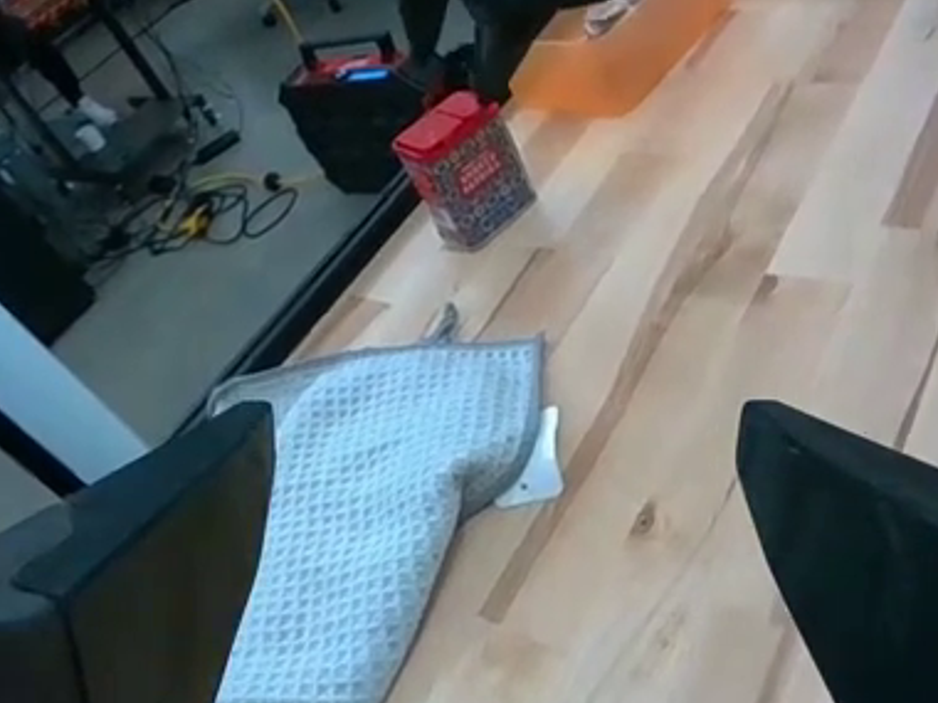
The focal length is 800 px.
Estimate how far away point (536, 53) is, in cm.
60.0
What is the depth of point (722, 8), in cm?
63.0
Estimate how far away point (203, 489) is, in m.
0.081
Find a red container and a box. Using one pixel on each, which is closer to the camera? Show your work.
Red container: pixel (460, 154), depth ≈ 51.1 cm
Box: pixel (591, 77), depth ≈ 57.8 cm
Depths: 51.1 < 57.8
Closer to the camera: red container
